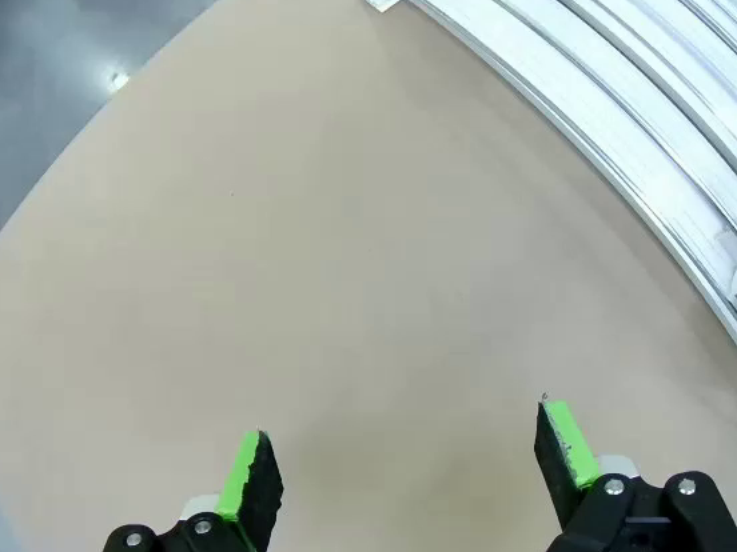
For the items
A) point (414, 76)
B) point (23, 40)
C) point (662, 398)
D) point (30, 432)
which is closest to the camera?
point (662, 398)

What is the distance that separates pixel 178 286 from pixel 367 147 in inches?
5.43

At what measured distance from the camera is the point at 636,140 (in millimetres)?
229

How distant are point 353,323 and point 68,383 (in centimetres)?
20.9

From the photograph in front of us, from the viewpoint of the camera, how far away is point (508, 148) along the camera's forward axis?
246mm

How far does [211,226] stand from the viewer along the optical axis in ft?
0.90

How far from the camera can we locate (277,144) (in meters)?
0.27

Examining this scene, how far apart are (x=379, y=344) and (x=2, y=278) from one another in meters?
0.31

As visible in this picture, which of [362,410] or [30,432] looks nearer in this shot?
[362,410]

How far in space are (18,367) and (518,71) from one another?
0.40m

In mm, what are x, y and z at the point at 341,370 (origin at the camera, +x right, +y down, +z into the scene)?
(-14, 49, 250)

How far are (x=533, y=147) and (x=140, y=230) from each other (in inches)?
9.50

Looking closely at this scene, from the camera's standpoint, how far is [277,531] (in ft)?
0.81

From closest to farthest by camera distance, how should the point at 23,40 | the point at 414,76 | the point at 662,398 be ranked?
the point at 662,398, the point at 414,76, the point at 23,40

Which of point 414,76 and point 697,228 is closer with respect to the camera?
point 697,228

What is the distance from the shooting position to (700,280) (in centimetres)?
21.2

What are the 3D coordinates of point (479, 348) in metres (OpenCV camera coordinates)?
(0.056, 0.036, 0.238)

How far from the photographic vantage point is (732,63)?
22.2cm

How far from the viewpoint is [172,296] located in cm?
27.5

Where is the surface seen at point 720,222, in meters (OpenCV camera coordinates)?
(0.192, -0.031, 0.214)

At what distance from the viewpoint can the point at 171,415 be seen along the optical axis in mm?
266

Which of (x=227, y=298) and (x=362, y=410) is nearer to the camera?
(x=362, y=410)

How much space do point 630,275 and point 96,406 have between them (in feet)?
1.09
